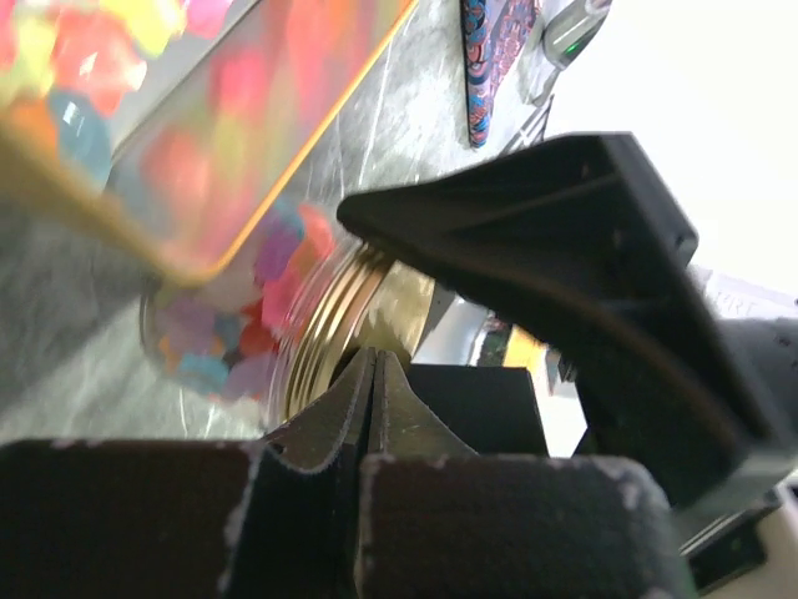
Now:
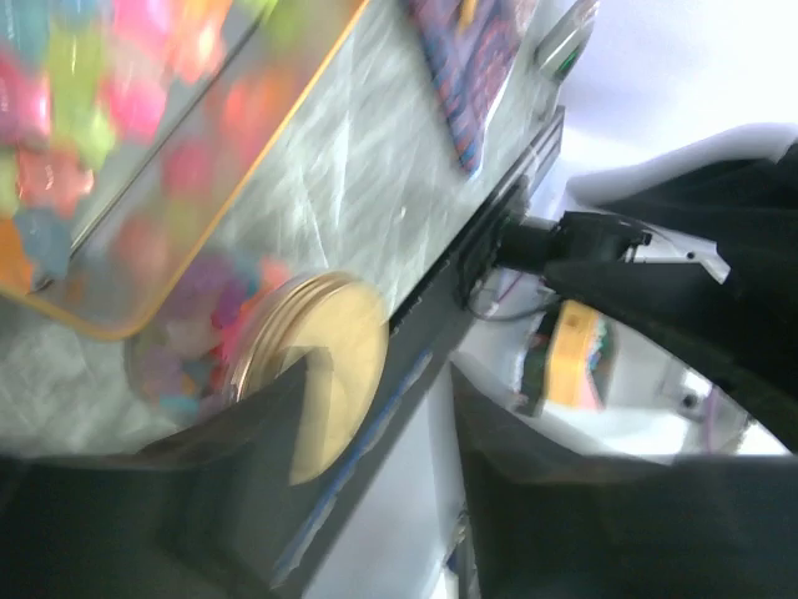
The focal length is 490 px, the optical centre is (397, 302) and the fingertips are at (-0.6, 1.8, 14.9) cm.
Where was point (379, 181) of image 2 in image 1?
[403, 140]
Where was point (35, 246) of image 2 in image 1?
[73, 143]
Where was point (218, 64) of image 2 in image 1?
out of view
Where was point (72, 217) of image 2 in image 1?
[113, 117]
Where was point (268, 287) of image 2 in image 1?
[311, 239]
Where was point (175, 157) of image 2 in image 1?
[227, 66]
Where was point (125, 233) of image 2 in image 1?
[162, 148]
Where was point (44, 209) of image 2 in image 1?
[80, 97]
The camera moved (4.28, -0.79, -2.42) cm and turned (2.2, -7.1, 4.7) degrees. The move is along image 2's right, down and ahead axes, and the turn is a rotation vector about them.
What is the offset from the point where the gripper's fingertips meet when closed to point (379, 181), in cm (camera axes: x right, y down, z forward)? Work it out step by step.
In image 1: (403, 140)
Lens distortion: small
Without the rotation = (403, 140) rotated by (-2.2, 7.1, -4.7) degrees = (451, 157)
Parallax in x = 451 - 379 = 72 px
Pixels from centre = 451 - 397 = 54 px
Depth = (focal length · move right - pixels from centre · move ahead) / parallax = (490 · 4.28 - 54 · (-2.42)) / 72 = (2097.2 - (-130.68)) / 72 = 2227.88 / 72 = 30.9 cm
Right of the camera = (x - centre x) · depth / focal length = (379 - 397) · 30.9 / 490 = -1.1 cm
Down from the camera = (y - centre y) · depth / focal length = (181 - 302) · 30.9 / 490 = -7.6 cm
Offset = (right, down, depth) - fingertips = (-1.1, -7.6, 30.9) - (-0.6, 1.8, 14.9) = (-0.5, -9.4, 16.0) cm
Between the fingers? no
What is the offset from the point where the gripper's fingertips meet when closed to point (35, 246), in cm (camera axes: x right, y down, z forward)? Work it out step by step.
In image 1: (73, 143)
Lens distortion: small
Without the rotation = (73, 143) rotated by (-2.2, 7.1, -4.7) degrees = (147, 196)
Parallax in x = 147 - 35 = 112 px
Pixels from centre = 147 - 397 = -250 px
Depth = (focal length · move right - pixels from centre · move ahead) / parallax = (490 · 4.28 - (-250) · (-2.42)) / 112 = (2097.2 - 605) / 112 = 1492.2 / 112 = 13.3 cm
Right of the camera = (x - centre x) · depth / focal length = (35 - 397) · 13.3 / 490 = -9.8 cm
Down from the camera = (y - centre y) · depth / focal length = (246 - 302) · 13.3 / 490 = -1.5 cm
Offset = (right, down, depth) - fingertips = (-9.8, -1.5, 13.3) - (-0.6, 1.8, 14.9) = (-9.2, -3.3, -1.6) cm
Between the fingers? no
